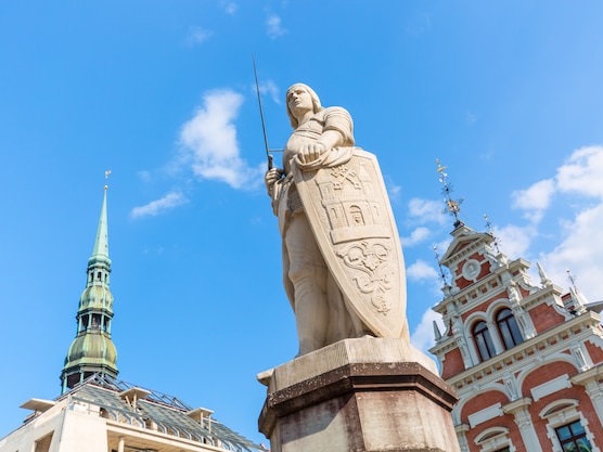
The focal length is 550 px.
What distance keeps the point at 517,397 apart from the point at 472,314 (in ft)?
13.5

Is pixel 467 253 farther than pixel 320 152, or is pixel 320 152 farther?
pixel 467 253

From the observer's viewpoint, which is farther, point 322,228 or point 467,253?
point 467,253

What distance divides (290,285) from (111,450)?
28.2 metres

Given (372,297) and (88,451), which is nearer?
(372,297)

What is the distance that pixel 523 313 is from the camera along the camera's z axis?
72.4ft

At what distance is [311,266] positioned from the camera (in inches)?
197

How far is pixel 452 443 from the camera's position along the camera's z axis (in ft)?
13.5

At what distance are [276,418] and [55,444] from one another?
25674mm

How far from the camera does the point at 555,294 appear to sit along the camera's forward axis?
22.0 m

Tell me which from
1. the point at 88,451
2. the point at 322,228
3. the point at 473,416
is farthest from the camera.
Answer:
the point at 88,451

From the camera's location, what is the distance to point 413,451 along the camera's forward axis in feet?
12.1

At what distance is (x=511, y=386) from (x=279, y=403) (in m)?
19.4

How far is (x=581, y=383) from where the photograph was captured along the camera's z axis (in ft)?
63.3

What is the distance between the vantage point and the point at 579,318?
20.4 metres

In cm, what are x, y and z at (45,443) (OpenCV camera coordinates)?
(-1269, 1079, 2731)

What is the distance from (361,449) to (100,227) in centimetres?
7964

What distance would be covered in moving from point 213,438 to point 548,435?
70.3 feet

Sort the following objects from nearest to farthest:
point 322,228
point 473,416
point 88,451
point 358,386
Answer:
1. point 358,386
2. point 322,228
3. point 473,416
4. point 88,451

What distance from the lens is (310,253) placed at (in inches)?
199

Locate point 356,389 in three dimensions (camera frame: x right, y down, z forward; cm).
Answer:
(40, 118, 398)

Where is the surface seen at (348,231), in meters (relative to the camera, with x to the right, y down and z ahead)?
(0.41, 0.05, 4.81)

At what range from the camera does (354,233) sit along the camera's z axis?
4.80 metres
